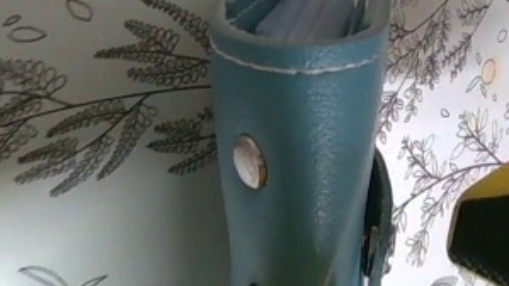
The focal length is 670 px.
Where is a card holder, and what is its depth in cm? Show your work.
Location: (303, 179)
Edge pixels: (217, 141), (372, 142)
Apparent span = sqrt((372 - 217)^2 + (142 - 141)^2) = 155 px
Physical span: about 1.9 cm
Depth = focal length * physical span / apparent span = 670 * 1.9 / 155 = 8.2 cm
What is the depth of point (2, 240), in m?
0.113
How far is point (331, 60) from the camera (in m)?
0.075
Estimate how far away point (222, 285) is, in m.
0.153
